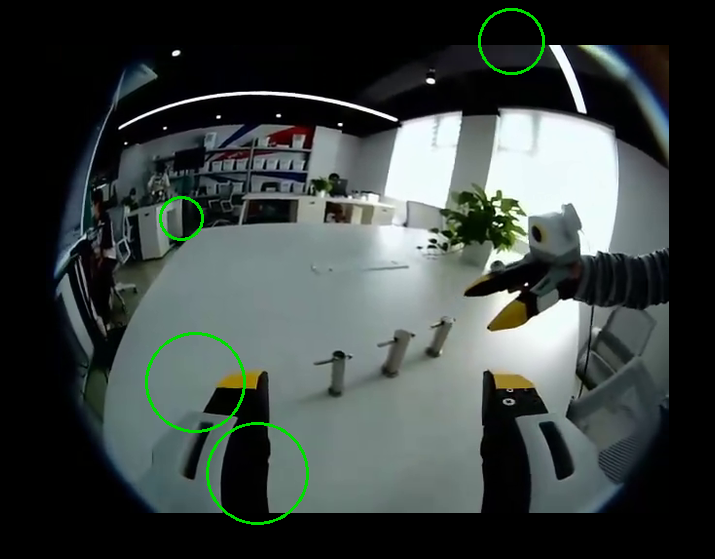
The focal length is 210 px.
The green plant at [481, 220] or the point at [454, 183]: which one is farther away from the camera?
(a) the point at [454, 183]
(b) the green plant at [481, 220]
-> a
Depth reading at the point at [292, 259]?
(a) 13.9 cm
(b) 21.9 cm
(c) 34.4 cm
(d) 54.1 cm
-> d
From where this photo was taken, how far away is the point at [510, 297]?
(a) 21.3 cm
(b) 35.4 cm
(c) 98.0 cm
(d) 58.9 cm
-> d
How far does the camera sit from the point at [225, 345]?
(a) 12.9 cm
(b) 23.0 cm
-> b
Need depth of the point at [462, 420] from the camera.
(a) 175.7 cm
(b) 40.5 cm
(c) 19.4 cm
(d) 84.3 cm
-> c
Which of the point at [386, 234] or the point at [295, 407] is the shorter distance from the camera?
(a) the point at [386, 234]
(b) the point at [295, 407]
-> b
